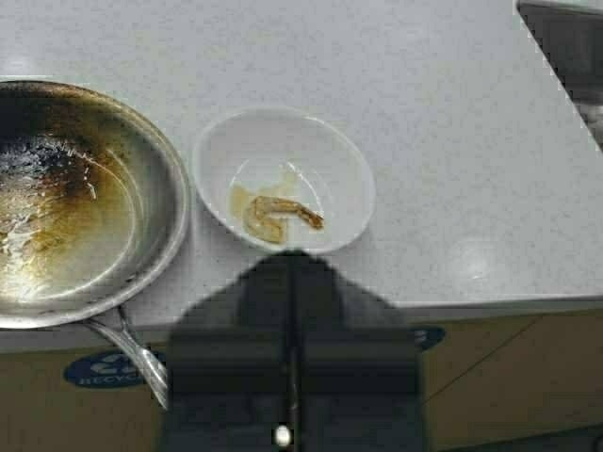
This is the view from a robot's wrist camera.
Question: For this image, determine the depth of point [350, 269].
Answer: About 21.3 in

